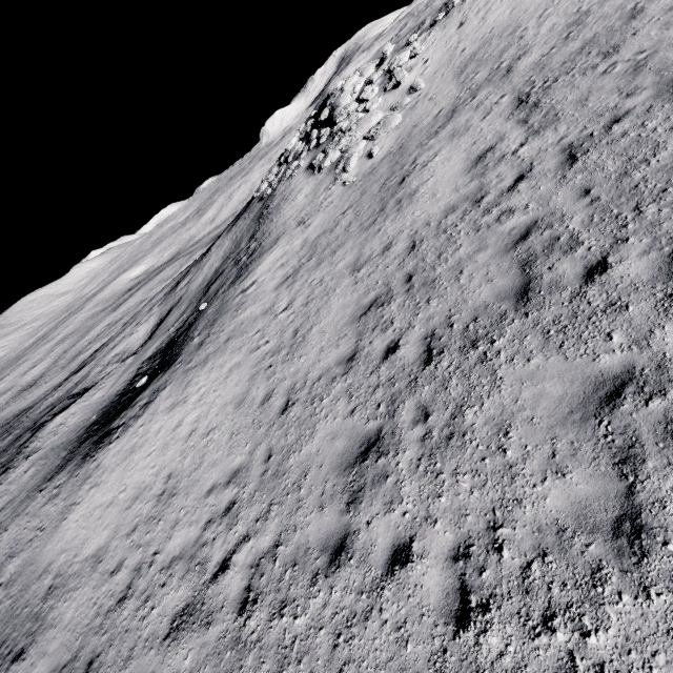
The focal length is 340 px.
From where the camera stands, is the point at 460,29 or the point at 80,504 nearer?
the point at 80,504

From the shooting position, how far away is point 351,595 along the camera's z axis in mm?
5242

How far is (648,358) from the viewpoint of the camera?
4.73 metres

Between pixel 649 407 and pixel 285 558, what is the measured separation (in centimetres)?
630

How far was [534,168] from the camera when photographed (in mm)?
8555

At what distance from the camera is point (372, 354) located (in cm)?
823

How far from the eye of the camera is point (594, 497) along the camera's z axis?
4211mm

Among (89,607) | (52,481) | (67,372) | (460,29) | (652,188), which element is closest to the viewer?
(652,188)

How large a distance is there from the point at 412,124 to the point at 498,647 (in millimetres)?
16859

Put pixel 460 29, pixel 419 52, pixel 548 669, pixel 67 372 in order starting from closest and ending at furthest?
pixel 548 669 → pixel 460 29 → pixel 419 52 → pixel 67 372

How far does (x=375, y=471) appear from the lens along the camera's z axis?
20.6ft

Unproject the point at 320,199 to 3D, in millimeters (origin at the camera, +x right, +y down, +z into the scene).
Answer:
(-830, -6990, 17141)

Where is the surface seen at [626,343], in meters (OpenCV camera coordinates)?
(4.31, 0.10, 5.00)

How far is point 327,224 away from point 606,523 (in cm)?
1341

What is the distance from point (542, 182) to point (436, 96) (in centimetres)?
924

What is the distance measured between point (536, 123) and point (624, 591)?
35.6ft

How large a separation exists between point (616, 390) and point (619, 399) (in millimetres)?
132

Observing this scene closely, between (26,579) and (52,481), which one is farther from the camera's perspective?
(52,481)

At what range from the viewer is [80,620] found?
8.49 meters

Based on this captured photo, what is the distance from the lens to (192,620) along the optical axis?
670 centimetres

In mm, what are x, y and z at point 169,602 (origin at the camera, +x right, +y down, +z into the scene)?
(-3616, 5761, 7301)

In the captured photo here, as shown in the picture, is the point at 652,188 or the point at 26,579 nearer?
the point at 652,188

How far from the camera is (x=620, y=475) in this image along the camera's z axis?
418 cm
